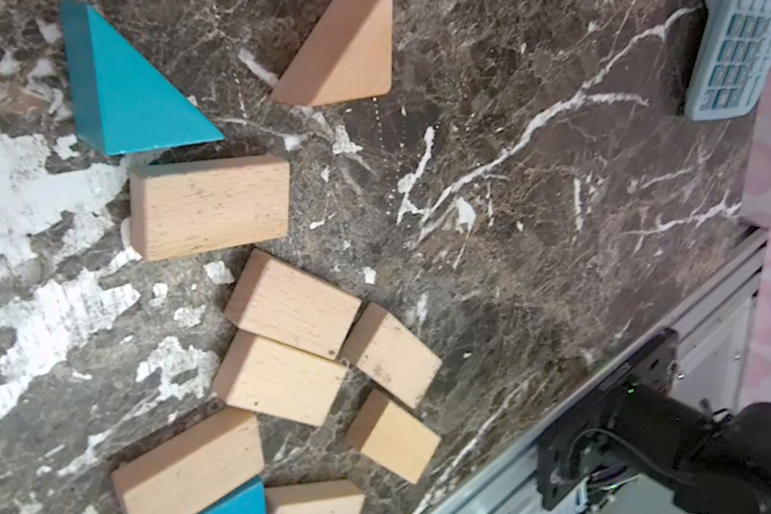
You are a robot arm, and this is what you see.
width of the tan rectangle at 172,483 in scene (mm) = 32
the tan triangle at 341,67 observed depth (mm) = 223
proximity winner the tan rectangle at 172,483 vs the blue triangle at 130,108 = blue triangle
